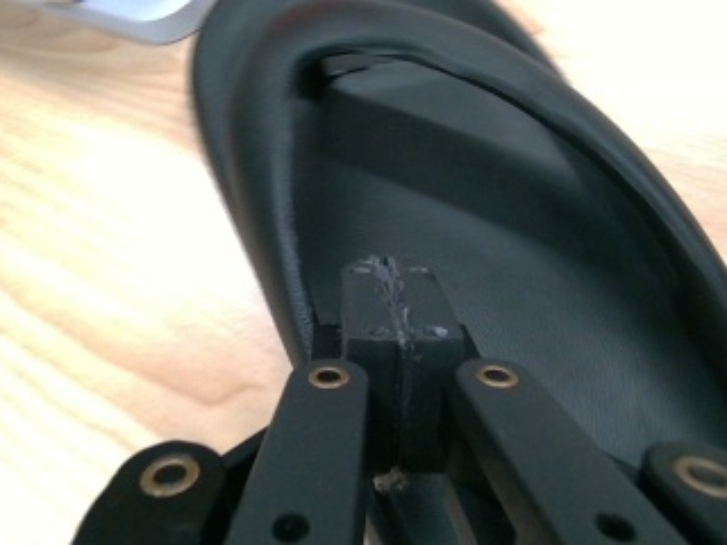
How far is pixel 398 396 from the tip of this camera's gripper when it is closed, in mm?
34

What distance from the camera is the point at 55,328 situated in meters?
0.171

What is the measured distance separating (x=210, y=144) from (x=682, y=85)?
163mm

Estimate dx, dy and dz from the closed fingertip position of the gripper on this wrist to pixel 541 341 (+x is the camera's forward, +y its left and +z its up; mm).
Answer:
(13, -41, -9)

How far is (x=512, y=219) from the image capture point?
14.2 centimetres

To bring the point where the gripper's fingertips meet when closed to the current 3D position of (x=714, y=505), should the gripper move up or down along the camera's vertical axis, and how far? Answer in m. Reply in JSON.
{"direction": "down", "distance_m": 0.016}

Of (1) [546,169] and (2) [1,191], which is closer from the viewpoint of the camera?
(1) [546,169]

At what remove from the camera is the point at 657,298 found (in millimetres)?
126

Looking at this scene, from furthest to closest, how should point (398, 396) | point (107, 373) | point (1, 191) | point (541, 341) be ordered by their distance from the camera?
point (1, 191)
point (107, 373)
point (541, 341)
point (398, 396)

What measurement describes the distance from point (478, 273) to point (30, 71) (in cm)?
21.4

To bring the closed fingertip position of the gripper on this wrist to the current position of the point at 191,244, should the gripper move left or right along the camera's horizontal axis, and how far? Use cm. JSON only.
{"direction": "left", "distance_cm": 6.5}

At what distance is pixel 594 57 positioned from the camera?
17.5 cm

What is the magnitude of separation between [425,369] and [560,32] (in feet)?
0.509

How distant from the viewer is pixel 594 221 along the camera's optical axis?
0.137 meters

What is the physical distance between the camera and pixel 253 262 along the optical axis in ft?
0.536

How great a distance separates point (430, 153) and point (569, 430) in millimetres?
109

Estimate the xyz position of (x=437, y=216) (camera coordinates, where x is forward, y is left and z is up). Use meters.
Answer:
(0.148, -0.022, 0.017)

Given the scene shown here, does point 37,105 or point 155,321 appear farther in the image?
point 37,105

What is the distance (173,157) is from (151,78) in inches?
1.66

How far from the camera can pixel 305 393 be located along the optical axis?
0.068m

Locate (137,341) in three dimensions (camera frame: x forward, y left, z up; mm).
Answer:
(165, 77, -24)

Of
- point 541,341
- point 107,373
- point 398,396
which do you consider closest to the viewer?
point 398,396

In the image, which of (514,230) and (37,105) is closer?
(514,230)

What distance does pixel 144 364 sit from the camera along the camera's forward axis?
0.531 feet

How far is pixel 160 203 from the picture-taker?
18.1cm

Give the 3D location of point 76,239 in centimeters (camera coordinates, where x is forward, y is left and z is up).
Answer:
(18.1, 10.9, 1.2)

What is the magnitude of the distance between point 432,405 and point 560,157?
0.308ft
